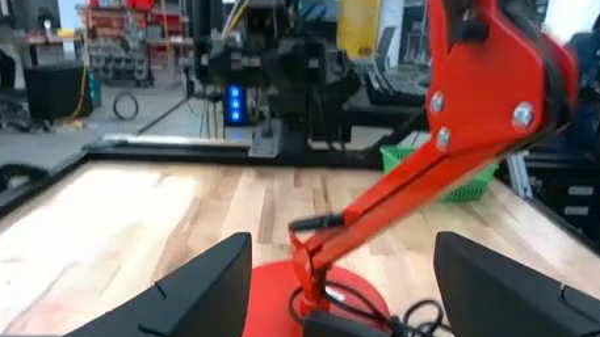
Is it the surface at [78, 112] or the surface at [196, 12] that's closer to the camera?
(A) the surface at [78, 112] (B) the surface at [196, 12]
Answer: B
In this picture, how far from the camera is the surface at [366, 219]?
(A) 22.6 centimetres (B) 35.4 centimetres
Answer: A
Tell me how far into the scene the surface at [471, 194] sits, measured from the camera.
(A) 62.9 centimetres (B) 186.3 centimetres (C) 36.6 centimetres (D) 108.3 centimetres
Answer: A
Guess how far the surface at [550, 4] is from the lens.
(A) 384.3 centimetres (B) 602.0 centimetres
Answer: A
